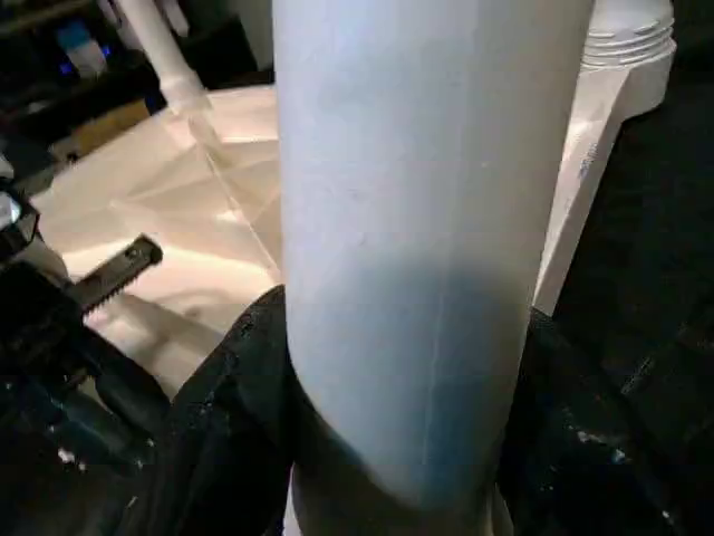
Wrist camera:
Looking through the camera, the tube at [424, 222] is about 55 mm away.
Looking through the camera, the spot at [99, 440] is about 182 mm away.
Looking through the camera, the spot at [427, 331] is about 61 mm away.
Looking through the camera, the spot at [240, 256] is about 341 mm away.
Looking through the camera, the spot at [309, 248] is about 63 mm away.
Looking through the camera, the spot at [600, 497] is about 61 mm away.
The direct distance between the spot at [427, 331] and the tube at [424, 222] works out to 16 mm.
